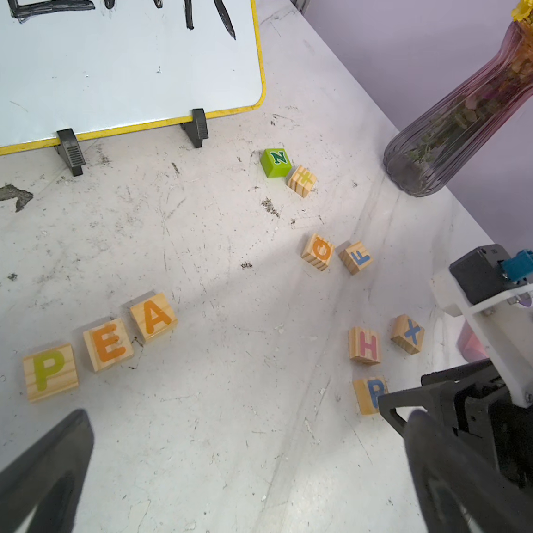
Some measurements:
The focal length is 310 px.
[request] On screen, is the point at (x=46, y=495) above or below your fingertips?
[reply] The point at (x=46, y=495) appears below the fingertips in the shot.
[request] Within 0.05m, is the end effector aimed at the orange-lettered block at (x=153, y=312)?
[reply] no
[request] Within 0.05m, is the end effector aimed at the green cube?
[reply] yes
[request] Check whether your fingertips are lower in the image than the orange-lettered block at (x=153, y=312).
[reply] Yes.
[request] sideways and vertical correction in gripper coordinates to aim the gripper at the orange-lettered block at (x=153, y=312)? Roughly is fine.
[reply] It's 0.08m to the left and 0.07m down.
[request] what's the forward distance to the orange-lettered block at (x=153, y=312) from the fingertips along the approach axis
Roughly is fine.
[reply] Something like 0.15m.
